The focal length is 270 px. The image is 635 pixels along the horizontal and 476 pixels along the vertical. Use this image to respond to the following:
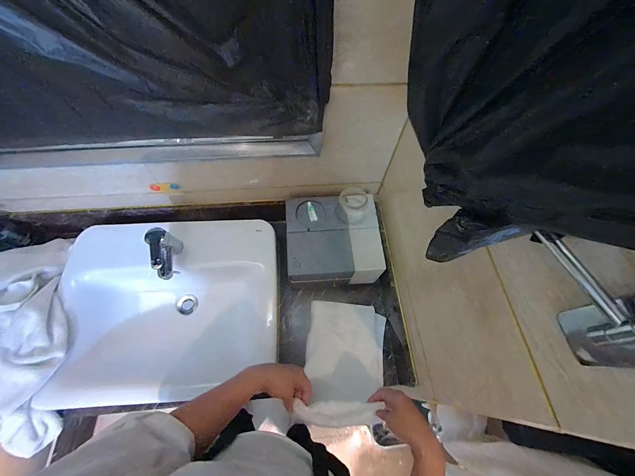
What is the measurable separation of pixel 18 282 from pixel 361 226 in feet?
2.711

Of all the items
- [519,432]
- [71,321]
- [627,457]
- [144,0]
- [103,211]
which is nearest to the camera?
[144,0]

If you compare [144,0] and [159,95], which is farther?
[159,95]

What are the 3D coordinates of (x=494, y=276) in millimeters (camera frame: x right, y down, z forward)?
(233, 51, 362)

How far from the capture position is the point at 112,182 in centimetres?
68.1

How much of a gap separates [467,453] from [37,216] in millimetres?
1301

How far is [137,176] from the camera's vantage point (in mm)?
665

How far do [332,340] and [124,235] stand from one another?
64.6 cm

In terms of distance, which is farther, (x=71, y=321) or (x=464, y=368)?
(x=71, y=321)

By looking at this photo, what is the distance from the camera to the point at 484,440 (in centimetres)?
68.0

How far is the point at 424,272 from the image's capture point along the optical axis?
57.1 cm

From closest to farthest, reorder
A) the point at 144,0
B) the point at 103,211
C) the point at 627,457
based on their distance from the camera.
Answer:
the point at 144,0 < the point at 627,457 < the point at 103,211

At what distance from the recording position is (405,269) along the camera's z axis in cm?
67.1

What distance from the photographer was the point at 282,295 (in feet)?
2.630

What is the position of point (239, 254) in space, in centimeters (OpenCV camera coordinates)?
(-22.6, 4.6, 79.5)

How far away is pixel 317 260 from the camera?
0.732m

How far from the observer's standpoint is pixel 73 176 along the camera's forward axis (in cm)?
65.2

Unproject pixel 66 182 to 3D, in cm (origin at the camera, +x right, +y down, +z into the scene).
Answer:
(-61.1, -13.5, 67.0)

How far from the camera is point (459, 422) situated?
2.463 ft

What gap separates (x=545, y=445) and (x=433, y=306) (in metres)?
0.337

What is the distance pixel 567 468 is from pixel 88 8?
1030 mm

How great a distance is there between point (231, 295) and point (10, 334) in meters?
0.452

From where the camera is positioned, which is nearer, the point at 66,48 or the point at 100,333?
the point at 66,48
